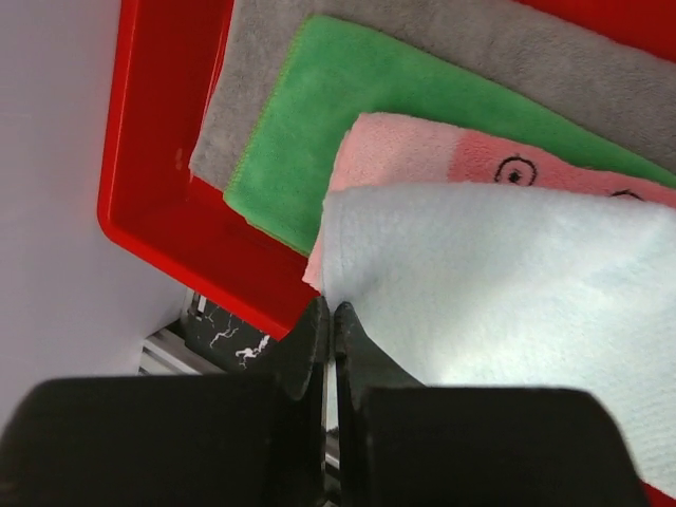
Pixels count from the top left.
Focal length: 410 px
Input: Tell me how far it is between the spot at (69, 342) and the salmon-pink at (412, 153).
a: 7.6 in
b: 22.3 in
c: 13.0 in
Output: c
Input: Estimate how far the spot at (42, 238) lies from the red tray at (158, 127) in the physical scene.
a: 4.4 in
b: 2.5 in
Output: a
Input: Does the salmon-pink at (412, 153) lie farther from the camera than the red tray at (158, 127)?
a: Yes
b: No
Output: b
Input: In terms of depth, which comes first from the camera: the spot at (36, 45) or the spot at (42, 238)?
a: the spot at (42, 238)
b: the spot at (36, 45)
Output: b
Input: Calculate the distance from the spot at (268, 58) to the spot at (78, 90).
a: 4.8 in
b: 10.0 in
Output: a
